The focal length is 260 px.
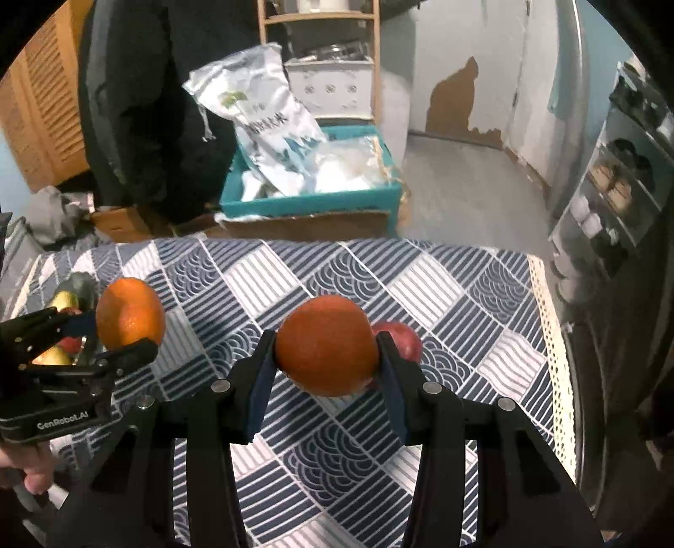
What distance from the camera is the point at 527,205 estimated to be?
3.166 feet

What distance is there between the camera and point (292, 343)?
0.327ft

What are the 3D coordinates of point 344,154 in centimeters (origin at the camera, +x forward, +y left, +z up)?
(45.8, -3.6, 22.5)

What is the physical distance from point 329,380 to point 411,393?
33 mm

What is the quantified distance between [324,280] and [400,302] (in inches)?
3.74

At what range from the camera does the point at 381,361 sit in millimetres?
104

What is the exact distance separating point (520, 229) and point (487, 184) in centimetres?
31.5

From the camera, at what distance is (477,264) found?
0.303 metres

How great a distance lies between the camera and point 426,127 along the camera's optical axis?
1.313m

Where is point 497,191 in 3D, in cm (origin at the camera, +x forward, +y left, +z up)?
(102.5, -83.9, 39.7)

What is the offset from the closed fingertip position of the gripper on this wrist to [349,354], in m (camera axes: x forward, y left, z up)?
(-0.034, -0.008, 0.006)

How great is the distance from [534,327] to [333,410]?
0.865 ft

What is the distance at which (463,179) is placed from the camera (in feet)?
3.554

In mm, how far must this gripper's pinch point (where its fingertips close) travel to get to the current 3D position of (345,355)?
35

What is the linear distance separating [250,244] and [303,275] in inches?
3.45

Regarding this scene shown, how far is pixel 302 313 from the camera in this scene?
0.346 ft

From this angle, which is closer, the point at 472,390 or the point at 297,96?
the point at 472,390

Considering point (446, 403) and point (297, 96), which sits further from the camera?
point (297, 96)

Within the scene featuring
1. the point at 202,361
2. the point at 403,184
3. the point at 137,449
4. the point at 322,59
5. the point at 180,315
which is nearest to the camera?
the point at 137,449

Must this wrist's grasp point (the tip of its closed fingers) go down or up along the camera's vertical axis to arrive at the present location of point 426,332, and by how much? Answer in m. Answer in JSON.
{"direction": "down", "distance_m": 0.033}

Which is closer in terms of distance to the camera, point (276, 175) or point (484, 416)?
point (484, 416)

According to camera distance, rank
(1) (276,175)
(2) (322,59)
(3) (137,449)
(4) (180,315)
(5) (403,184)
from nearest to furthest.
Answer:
(3) (137,449)
(4) (180,315)
(5) (403,184)
(1) (276,175)
(2) (322,59)

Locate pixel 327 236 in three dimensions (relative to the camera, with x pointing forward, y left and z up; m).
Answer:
(0.526, -0.003, 0.074)

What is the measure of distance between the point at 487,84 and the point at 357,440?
1.729 meters

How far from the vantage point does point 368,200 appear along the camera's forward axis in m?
0.462

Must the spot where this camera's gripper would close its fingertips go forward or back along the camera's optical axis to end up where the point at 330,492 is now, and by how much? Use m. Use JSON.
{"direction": "forward", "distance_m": 0.050}

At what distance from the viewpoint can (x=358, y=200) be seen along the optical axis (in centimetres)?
46.2
